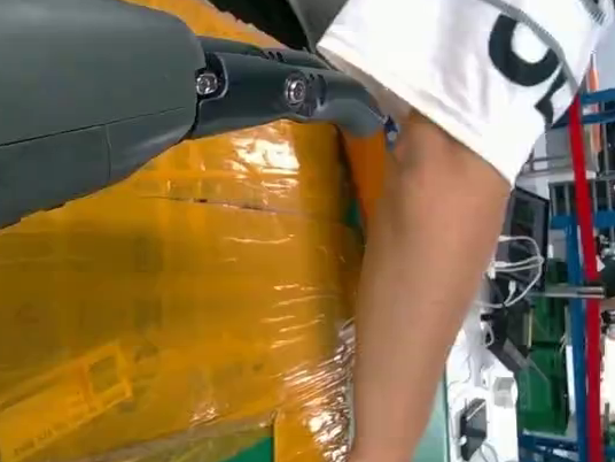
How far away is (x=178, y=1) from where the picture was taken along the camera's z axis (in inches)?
13.07

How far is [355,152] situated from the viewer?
521mm

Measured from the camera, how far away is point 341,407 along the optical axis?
490 mm

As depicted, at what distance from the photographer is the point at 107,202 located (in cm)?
26.9

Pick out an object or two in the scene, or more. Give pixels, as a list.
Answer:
- sheet [142, 305]
